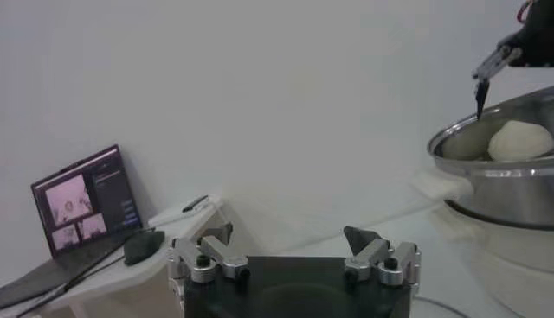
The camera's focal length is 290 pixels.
Now find how far pixel (x=341, y=51) is from pixel (x=501, y=268). I need it in cm. Digits only.

51.6

Is pixel (x=90, y=144) less than 30 centimetres from the camera? True or false?

False

Compare the depth of pixel (x=341, y=51) and pixel (x=22, y=187). Which is farther?

pixel (x=22, y=187)

Which is farther from the spot the photo was taken from, pixel (x=501, y=268) or pixel (x=203, y=136)?

pixel (x=203, y=136)

What's the camera's distance to pixel (x=410, y=22)? I need it in cm. Digits only.

62.5

Work out how far pixel (x=90, y=144) is from pixel (x=16, y=193). I need it in cm. Digits only.

34.8

Quick one: depth of pixel (x=16, y=193)? I need it in cm. Digits only.

92.4

Please estimate how far pixel (x=22, y=187) lies from pixel (x=203, y=136). I need it in cm. Digits only.

66.7

